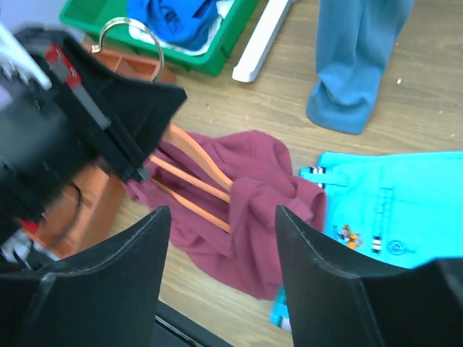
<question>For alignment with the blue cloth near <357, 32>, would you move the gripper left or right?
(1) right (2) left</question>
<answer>1</answer>
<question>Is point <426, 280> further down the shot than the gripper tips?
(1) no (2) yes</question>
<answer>2</answer>
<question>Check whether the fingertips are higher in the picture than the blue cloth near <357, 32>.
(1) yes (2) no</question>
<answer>2</answer>
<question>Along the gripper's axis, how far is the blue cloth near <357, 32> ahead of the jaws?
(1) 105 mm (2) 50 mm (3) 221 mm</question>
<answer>3</answer>
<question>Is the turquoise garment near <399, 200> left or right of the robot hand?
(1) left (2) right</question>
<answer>2</answer>
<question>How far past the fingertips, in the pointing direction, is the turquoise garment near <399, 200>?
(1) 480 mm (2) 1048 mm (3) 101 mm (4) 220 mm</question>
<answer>3</answer>
